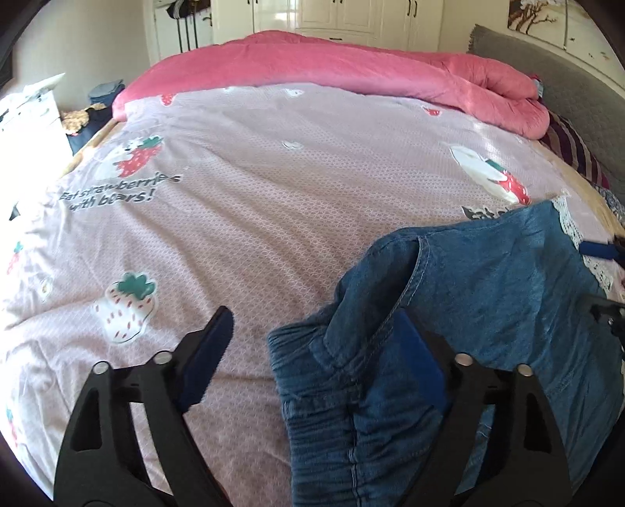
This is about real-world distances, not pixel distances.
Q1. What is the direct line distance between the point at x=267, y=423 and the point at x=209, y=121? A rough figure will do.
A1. 0.42 m

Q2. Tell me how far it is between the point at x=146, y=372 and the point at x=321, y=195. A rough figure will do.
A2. 0.20 m

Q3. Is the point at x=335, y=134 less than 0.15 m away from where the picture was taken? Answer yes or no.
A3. no

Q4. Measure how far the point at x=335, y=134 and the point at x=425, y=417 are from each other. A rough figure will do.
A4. 0.33 m

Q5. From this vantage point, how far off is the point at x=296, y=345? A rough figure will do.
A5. 0.12 m

